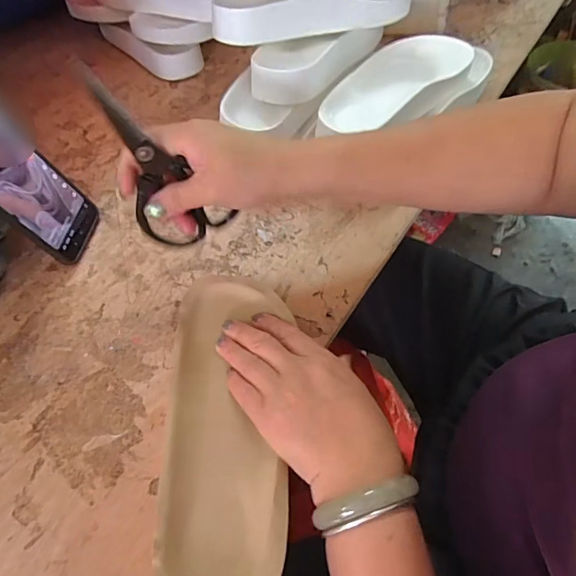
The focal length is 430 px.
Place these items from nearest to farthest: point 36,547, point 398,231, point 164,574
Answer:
point 164,574 → point 36,547 → point 398,231

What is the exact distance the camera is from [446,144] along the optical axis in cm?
34.0

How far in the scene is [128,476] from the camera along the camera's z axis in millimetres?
315

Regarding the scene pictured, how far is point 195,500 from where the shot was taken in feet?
0.90

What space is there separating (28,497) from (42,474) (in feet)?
0.06

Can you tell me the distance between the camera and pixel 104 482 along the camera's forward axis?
1.023ft

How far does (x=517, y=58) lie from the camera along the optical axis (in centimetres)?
61.8

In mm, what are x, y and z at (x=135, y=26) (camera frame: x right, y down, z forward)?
(-199, -339, 590)

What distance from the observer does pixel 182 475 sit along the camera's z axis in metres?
0.28

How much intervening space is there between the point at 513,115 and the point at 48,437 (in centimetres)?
44.4

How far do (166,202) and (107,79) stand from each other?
409mm

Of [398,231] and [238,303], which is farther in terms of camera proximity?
[398,231]

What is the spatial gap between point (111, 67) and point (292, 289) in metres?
0.47

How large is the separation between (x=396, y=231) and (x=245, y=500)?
0.29 meters

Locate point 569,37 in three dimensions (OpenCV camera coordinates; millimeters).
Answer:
(875, -771, 1420)

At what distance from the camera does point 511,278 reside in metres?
1.28

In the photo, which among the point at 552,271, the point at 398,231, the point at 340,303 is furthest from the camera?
the point at 552,271

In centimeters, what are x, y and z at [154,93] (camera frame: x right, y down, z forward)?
(-18.2, -26.0, 60.4)

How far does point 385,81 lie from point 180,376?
15.78 inches

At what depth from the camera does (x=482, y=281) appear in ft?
1.89

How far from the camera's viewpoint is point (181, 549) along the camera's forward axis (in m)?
0.26

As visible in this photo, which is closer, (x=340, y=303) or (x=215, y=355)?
(x=215, y=355)
